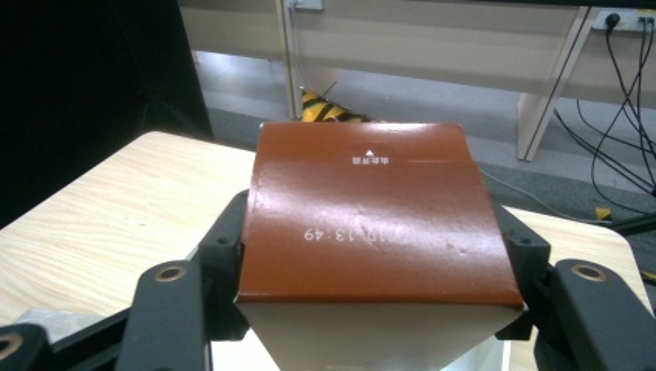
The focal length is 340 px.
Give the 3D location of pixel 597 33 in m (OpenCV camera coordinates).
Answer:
(0.941, -0.533, 1.165)

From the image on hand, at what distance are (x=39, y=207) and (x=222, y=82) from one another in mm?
2015

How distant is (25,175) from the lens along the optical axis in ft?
3.637

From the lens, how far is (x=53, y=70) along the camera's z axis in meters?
1.114

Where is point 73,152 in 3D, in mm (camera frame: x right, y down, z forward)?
(-945, -125, 1239)

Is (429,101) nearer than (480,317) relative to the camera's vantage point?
No

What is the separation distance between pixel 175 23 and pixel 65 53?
374 mm

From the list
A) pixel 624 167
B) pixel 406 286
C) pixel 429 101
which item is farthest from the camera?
pixel 429 101

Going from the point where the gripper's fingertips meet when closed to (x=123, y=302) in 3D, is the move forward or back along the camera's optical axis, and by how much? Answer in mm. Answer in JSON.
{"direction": "forward", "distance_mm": 268}

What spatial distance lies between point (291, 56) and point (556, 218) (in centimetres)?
148.5

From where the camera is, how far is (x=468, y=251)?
2.68 inches

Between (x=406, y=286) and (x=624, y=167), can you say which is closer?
(x=406, y=286)

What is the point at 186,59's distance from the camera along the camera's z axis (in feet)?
4.263

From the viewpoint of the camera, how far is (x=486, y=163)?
158.8 cm

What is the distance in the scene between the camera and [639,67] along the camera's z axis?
3.772 ft

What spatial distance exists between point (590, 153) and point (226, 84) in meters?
2.168

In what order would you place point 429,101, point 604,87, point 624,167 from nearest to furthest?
point 604,87 < point 624,167 < point 429,101

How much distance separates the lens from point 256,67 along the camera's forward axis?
99.67 inches

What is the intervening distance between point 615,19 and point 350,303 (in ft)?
4.996

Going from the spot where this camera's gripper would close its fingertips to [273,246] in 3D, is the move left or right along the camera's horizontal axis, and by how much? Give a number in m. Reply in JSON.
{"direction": "left", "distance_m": 0.020}

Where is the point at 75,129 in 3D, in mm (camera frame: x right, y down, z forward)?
(-926, -209, 1223)

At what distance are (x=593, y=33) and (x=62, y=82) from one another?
1.849 metres

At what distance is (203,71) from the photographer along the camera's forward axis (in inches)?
99.13

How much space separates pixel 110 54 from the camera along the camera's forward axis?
4.200ft

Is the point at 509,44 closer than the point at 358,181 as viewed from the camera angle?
No

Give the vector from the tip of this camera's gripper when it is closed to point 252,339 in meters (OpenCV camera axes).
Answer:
(-0.085, 0.149, 0.228)

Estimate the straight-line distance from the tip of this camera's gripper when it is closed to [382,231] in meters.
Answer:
0.042
